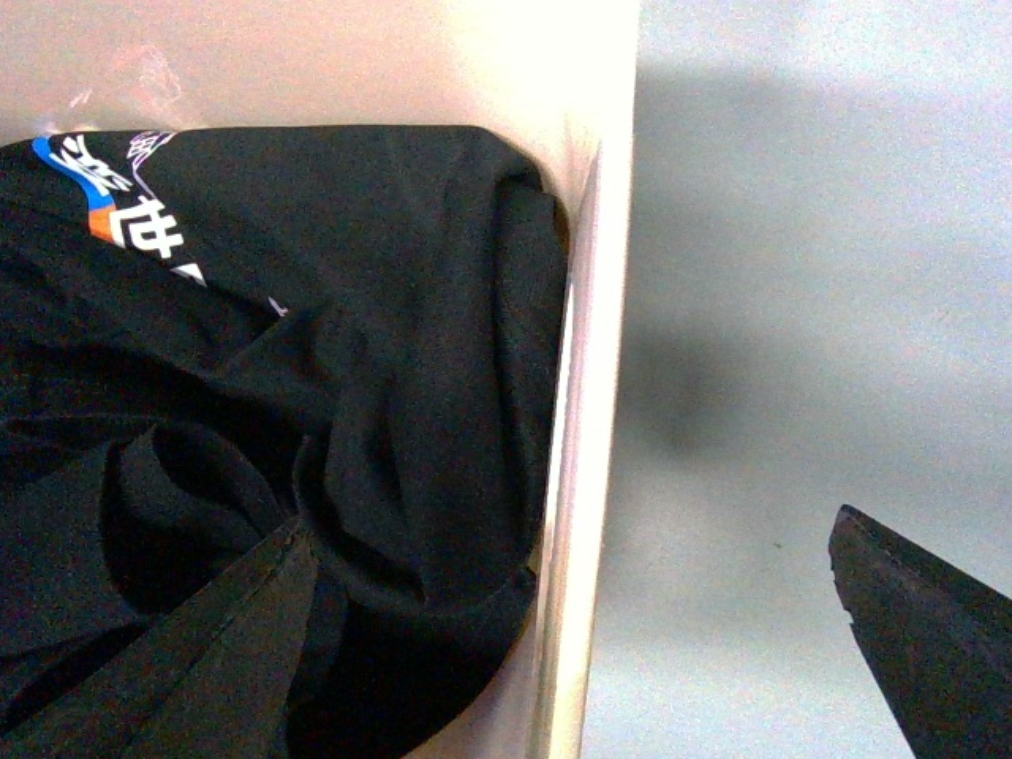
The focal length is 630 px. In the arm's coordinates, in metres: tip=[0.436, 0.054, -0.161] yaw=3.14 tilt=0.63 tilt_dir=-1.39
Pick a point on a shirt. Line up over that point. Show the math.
Shirt: at (318, 366)
Where the gripper would land: (577, 477)
Gap right in the picture ≈ -0.099 m
Gap up in the picture ≈ 0.044 m
Picture right, in the arm's axes = (cos(yaw), sin(yaw)) = (cos(3.14), sin(3.14)) = (-1.000, 0.002)
Picture up, in the arm's axes = (-sin(yaw), cos(yaw)) = (-0.002, -1.000)
Move = gap right × picture right + gap up × picture up = -0.099 × (-1.000, 0.002) + 0.044 × (-0.002, -1.000) = (0.099, -0.044) m
Goal = tip + move = (0.436, 0.054) + (0.099, -0.044) = (0.535, 0.010) m
Distance to move = √(0.099² + (-0.044)²) = 0.108 m
Already lined up (within 0.02 m)? 0.108 ≥ 0.02, so no
